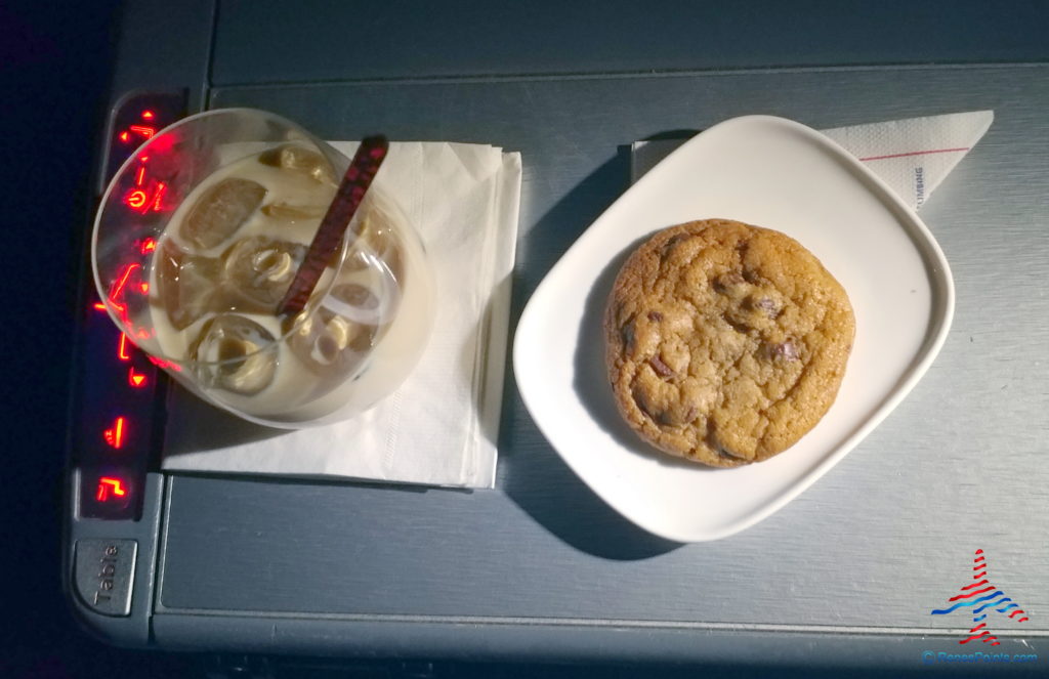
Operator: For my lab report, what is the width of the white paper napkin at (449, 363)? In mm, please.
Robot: Just about 115 millimetres.
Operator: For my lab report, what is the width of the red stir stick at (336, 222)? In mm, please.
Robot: Just about 7 millimetres.
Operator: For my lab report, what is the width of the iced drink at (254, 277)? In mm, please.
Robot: Just about 90 millimetres.
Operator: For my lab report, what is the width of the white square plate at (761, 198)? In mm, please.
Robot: Just about 149 millimetres.
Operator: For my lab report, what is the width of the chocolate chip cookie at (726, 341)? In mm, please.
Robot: Just about 84 millimetres.
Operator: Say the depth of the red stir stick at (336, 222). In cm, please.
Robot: Depth: 30.4 centimetres.
